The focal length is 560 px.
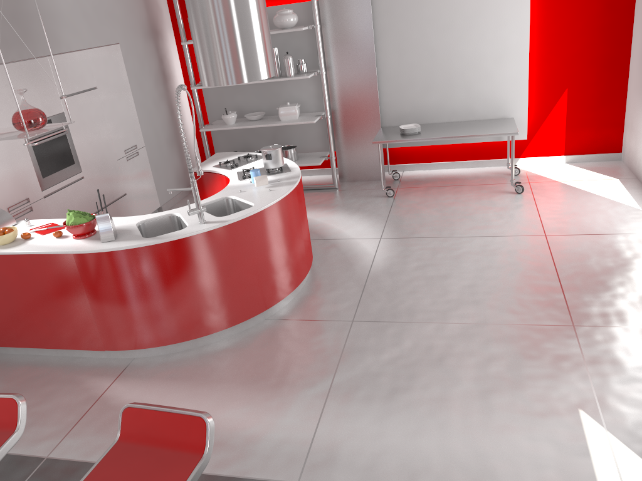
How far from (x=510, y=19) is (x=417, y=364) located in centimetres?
434

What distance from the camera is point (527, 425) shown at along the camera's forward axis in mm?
2934

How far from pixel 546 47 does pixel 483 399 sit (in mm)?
4774

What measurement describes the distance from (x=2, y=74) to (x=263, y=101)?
10.3ft

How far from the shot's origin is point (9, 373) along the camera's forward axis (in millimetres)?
4017

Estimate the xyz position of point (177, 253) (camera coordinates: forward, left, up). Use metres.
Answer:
(3.70, 0.96, -0.09)

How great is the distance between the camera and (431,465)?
2.77 metres

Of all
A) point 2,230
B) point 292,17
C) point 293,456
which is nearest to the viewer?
point 293,456

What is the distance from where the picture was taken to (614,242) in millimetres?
4731

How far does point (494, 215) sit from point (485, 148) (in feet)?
5.55

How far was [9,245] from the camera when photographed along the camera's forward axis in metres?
3.92

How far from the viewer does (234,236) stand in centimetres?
387

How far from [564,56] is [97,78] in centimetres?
517

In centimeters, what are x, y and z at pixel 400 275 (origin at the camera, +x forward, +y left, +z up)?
(467, -67, -29)

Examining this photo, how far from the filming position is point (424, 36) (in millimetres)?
6346

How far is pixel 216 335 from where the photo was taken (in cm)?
406

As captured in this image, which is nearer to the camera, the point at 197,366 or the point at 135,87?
the point at 197,366

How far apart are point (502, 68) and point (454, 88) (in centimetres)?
56

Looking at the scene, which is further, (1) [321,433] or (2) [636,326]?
(2) [636,326]

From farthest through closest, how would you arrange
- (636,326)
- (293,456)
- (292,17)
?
(292,17) → (636,326) → (293,456)

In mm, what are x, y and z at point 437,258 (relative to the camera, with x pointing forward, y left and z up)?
(4868, -1024, -156)

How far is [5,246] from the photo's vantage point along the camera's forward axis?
390 centimetres

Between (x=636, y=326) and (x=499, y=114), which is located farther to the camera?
(x=499, y=114)
